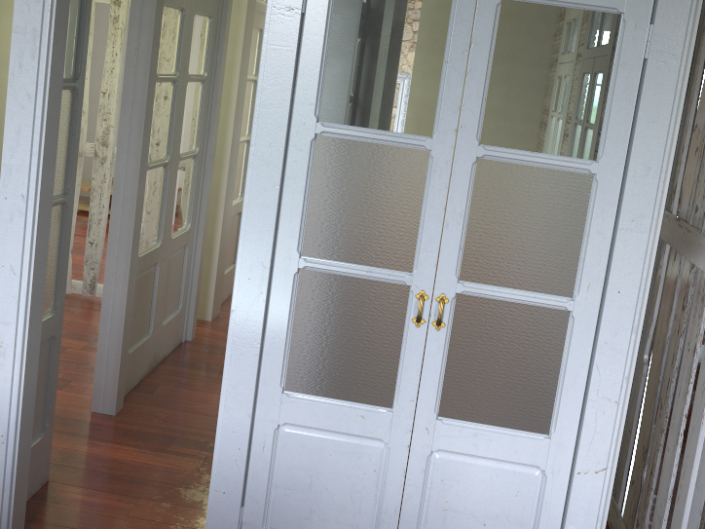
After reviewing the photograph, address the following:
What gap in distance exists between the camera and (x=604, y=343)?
8.76 ft

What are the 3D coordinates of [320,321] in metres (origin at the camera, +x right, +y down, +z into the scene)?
(-0.10, 0.18, 2.79)

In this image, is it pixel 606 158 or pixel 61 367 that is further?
pixel 61 367

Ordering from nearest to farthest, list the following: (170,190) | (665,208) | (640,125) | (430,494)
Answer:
(640,125)
(430,494)
(665,208)
(170,190)

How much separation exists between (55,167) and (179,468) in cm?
144

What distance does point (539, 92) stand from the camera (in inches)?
101

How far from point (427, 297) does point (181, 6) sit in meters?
2.36

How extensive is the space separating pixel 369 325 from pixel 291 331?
253 millimetres

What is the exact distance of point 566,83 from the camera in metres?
2.54

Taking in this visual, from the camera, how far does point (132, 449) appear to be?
3934mm

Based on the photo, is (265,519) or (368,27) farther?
(265,519)

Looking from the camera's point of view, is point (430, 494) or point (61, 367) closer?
point (430, 494)

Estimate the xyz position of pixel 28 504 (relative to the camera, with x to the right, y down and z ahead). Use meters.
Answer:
(-1.23, 0.90, 3.40)

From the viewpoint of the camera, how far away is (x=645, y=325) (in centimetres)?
362

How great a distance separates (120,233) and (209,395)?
3.51 ft

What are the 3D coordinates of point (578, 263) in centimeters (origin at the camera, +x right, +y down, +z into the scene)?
(70, 0, 265)

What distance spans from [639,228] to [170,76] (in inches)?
103

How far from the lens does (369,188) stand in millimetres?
2682

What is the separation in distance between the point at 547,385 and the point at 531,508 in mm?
410

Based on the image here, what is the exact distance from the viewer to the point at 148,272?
4.53m

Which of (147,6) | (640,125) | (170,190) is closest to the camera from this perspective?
(640,125)

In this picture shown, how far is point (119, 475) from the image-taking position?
145 inches

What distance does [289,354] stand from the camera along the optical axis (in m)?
2.83
